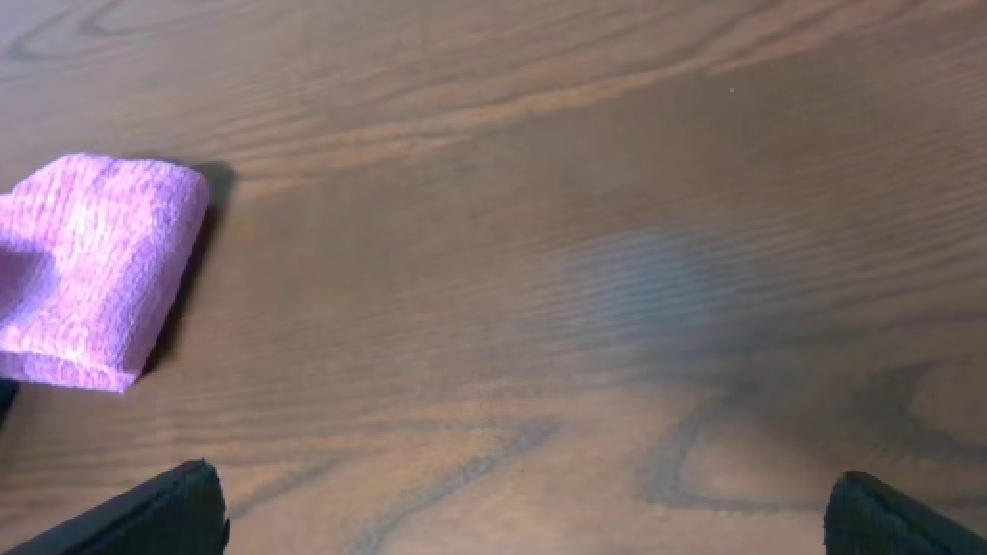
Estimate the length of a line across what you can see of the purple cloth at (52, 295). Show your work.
True size ≈ 14.6 cm
Edge pixels: (22, 379), (103, 155)
Size in the image = √((103 - 22)² + (379 - 155)²) = 238 px
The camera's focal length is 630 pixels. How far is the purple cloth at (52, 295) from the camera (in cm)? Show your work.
Distance = focal length × true size / size in the image = 630 × 14.6 / 238 = 38.6 cm
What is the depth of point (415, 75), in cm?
41.4
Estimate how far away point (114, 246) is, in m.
0.36
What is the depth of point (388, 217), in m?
0.37
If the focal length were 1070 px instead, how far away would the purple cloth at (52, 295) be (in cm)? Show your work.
Distance = focal length × true size / size in the image = 1070 × 14.6 / 238 = 65.6 cm
